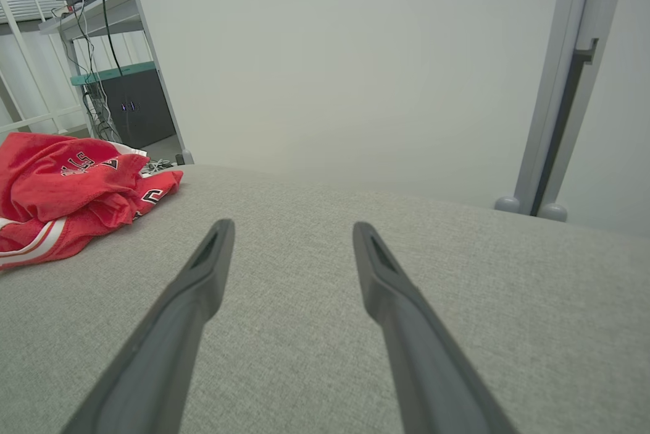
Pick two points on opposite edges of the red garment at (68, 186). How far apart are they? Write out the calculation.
Real size ≈ 13.5 cm
Edges: (58, 135), (81, 248)
Apparent size = √((81 − 58)² + (248 − 135)²) = 115 px
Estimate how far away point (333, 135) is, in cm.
69.4
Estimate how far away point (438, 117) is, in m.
0.547
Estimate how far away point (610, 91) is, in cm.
39.5
